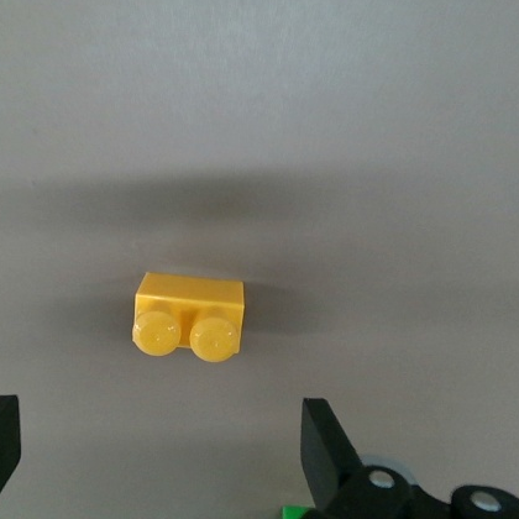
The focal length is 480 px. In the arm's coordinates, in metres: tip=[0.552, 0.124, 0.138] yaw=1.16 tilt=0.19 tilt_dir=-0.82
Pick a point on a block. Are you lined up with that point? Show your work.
Block: at (182, 312)
Spot straight below the gripper: (193, 267)
Error right in the image: about -0.004 m
Error up in the image: about -0.011 m
Image right, in the arm's axes = (cos(yaw), sin(yaw)) = (cos(1.16), sin(1.16)) = (0.399, 0.917)
Image up, in the arm's axes = (-sin(yaw), cos(yaw)) = (-0.917, 0.399)
Move = error right * image right + error up * image up = -0.004 * (0.399, 0.917) + (-0.011) * (-0.917, 0.399) = (0.008, -0.008) m
Goal = tip + move = (0.552, 0.124) + (0.008, -0.008) = (0.560, 0.116) m
Length of the move = sqrt(0.008^2 + (-0.008)^2) = 0.011 m
Lined up (within 0.02 m)? 0.011 < 0.02, so yes
